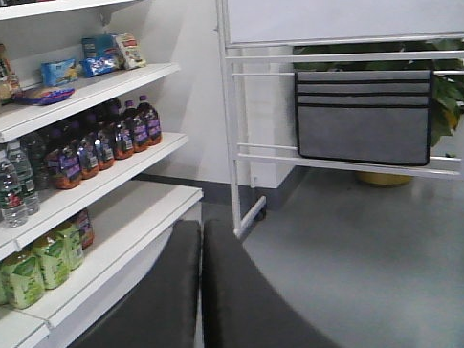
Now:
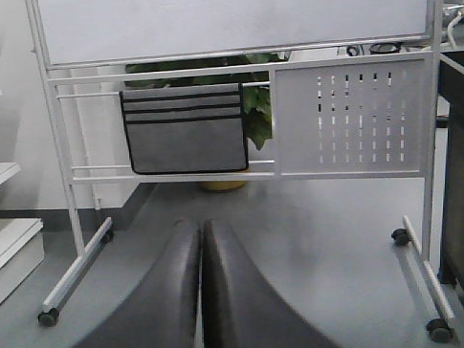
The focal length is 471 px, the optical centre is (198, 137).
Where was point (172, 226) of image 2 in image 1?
[326, 214]
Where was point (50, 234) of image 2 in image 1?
[206, 205]
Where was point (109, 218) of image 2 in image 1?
[263, 197]
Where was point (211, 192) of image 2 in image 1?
[369, 185]
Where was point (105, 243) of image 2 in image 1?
[258, 221]
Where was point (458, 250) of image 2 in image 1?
out of view
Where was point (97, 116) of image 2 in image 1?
[263, 96]
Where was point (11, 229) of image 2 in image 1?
[175, 195]
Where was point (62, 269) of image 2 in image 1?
hidden
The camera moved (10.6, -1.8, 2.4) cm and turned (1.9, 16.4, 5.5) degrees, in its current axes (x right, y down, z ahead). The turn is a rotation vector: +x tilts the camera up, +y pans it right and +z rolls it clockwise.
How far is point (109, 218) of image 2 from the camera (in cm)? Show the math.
In image 1: (263, 197)
Lens distortion: small
With the camera's turn undone = (263, 197) rotated by (-1.9, -16.4, -5.5) degrees = (134, 213)
Disparity in x = 134 − 109 = 25 px
Pixels from centre = 134 − 198 = -64 px
Depth = (focal length × move right − pixels from centre × move ahead) / disparity = (471 × 10.6 − (-64) × 2.4) / 25 = (4992.6 − (-153.6)) / 25 = 5146.2 / 25 = 205.8 cm
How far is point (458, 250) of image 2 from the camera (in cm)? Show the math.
In image 1: out of view, so can't triangulate
Depth by eye ≈ 136.5 cm
